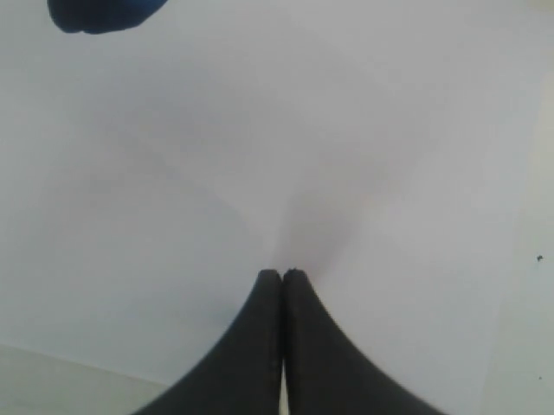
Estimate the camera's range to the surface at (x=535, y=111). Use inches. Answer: I'd estimate 7in.
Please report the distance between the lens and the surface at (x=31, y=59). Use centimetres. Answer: 11cm.
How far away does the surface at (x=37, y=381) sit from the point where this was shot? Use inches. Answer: Close to 4in.
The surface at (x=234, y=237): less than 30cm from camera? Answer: yes
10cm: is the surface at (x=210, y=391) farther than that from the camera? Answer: no
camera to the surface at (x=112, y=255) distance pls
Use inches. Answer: Its depth is about 5in.
